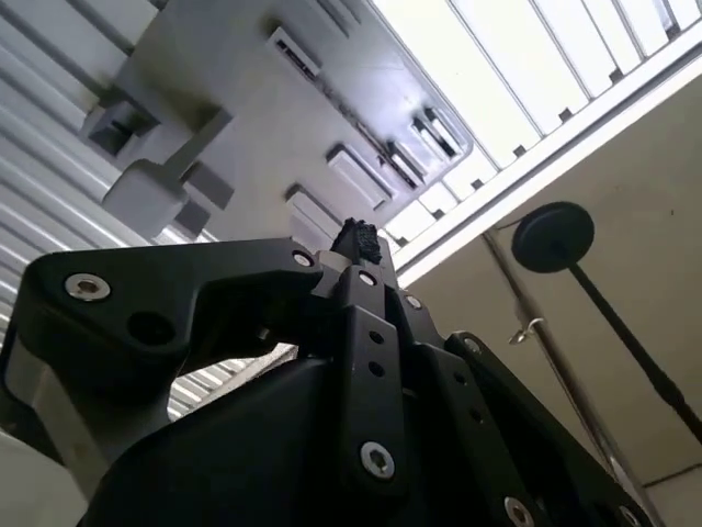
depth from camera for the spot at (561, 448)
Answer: About 87 mm.
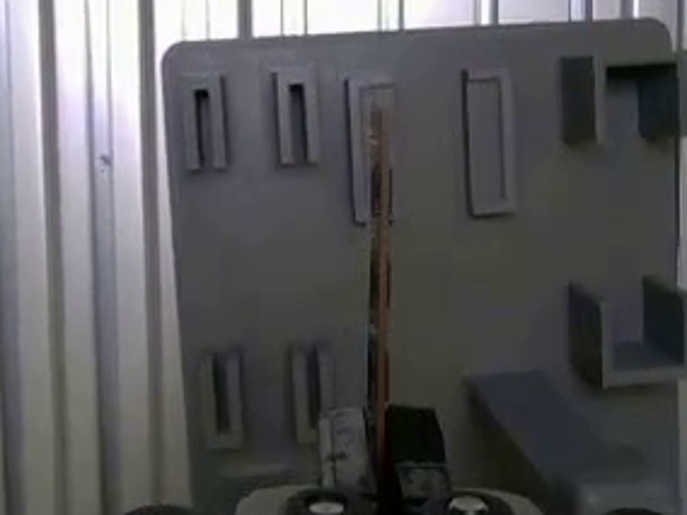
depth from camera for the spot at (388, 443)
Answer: About 152 mm.
